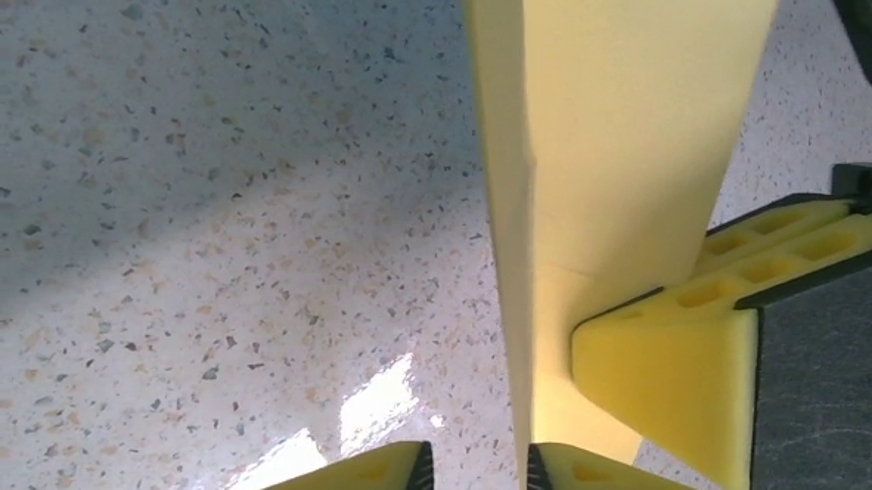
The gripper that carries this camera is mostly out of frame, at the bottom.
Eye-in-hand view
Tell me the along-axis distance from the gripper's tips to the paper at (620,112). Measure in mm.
38 mm
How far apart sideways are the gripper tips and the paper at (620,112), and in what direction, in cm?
2.5 cm right
